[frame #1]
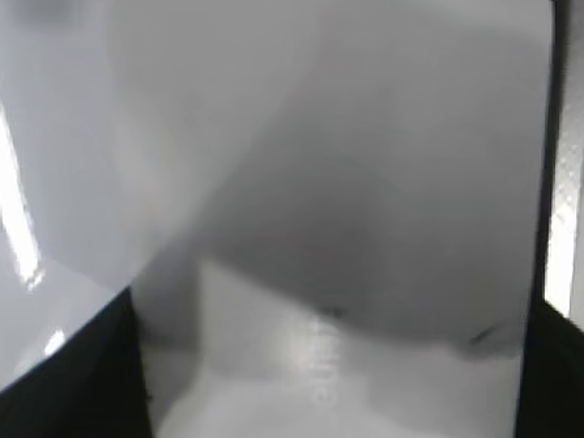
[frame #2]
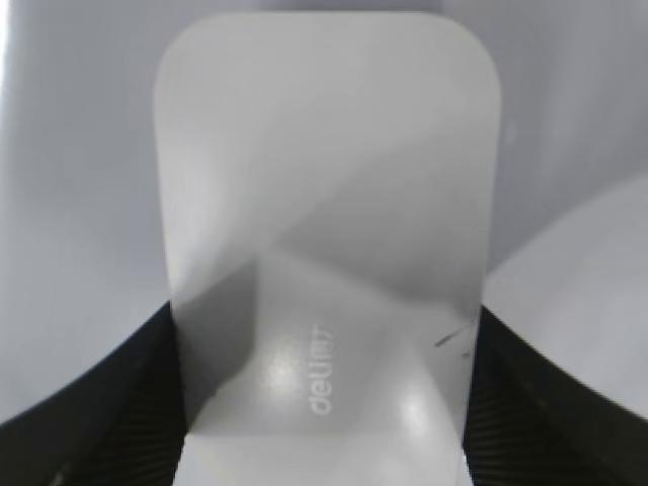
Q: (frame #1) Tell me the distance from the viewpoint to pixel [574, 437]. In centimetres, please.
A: Depth: 8.3 cm.
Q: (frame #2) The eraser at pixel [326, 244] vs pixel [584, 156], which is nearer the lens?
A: I'd say the eraser at pixel [326, 244].
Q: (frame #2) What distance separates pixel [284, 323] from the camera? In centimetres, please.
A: 9.8 cm.
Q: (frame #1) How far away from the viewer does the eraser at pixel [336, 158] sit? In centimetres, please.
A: Close to 9.2 cm.
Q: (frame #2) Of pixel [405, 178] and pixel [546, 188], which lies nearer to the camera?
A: Pixel [405, 178] is the nearer one.
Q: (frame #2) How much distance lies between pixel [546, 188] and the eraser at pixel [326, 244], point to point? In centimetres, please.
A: roughly 6.6 cm
